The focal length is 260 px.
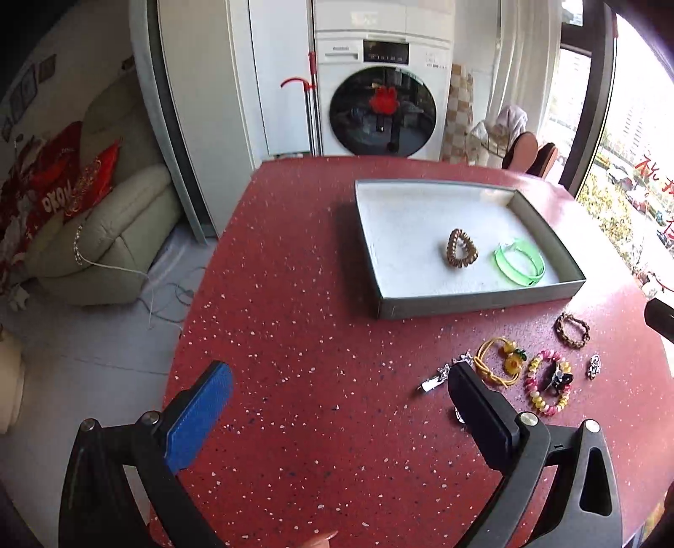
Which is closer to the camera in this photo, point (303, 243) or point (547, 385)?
point (547, 385)

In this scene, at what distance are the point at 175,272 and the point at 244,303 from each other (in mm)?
1030

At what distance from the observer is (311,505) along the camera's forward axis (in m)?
0.145

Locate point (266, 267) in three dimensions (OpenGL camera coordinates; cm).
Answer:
(-8.7, 2.4, -29.8)

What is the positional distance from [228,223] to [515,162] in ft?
3.168

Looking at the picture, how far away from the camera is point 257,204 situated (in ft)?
1.267

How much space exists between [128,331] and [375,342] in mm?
1133

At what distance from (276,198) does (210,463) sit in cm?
37.3

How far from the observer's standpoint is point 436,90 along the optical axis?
86.8 centimetres

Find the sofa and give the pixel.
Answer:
[113, 236]

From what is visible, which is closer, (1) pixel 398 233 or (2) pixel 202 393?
(2) pixel 202 393

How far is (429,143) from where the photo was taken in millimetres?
1102

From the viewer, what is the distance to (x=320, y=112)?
0.971 meters

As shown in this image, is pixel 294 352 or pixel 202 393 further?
pixel 294 352

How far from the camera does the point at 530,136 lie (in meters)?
0.615

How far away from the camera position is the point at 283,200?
15.26 inches

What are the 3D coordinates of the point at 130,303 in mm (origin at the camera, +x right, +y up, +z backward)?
(-979, -72, -924)

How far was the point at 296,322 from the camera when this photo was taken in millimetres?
250
